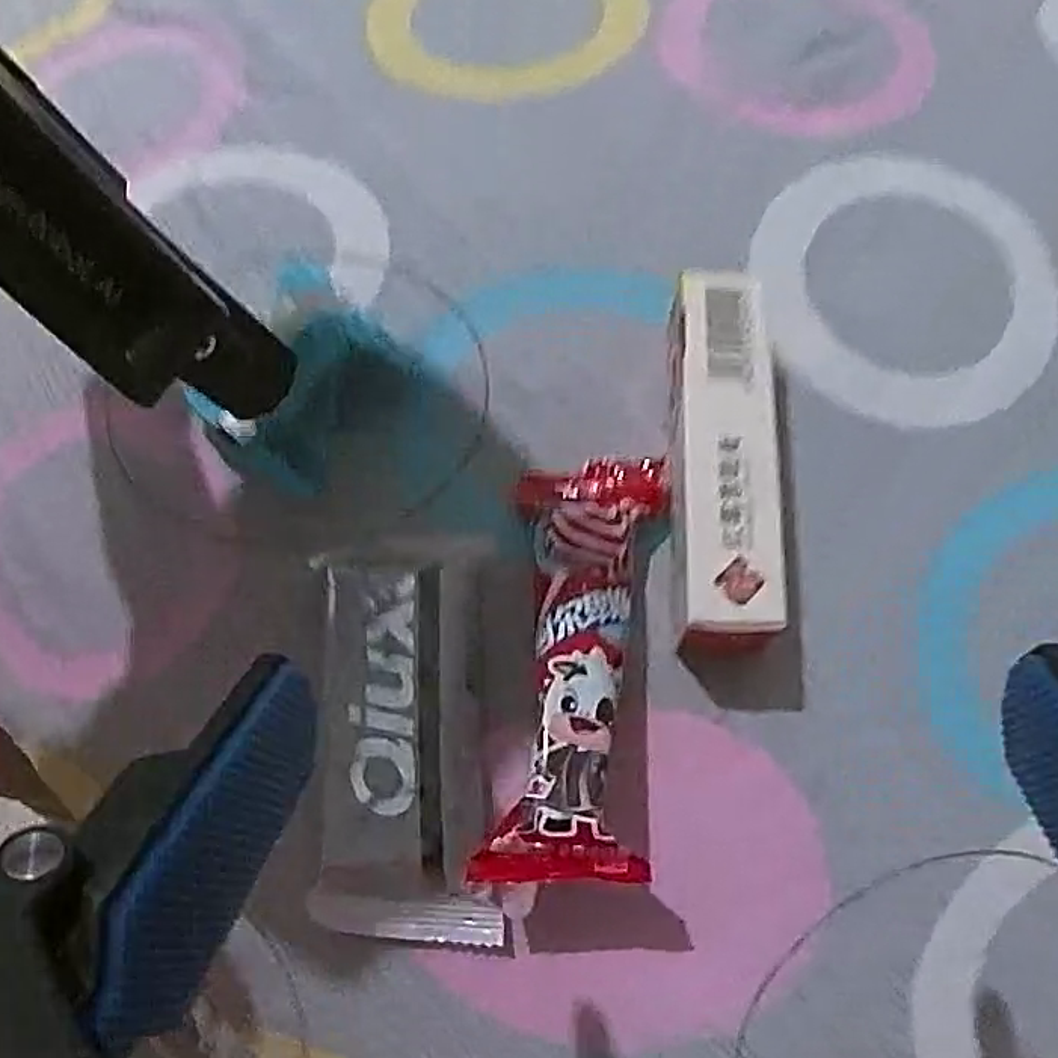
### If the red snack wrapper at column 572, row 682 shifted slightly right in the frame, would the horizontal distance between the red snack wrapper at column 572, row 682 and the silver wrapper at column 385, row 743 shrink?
no

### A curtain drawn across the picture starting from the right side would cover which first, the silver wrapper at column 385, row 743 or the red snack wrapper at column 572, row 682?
the red snack wrapper

